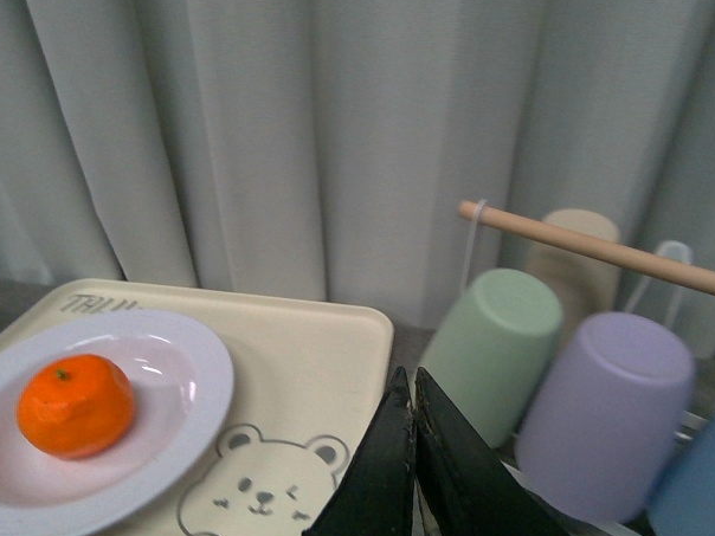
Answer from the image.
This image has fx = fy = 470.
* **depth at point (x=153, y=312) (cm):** 45.8
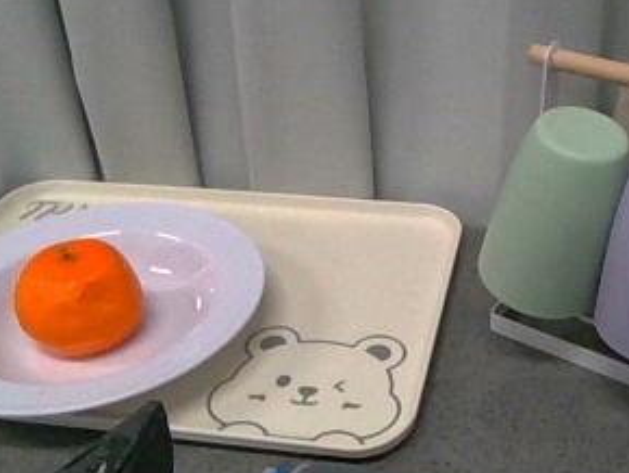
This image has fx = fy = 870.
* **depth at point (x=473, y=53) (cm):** 61.4
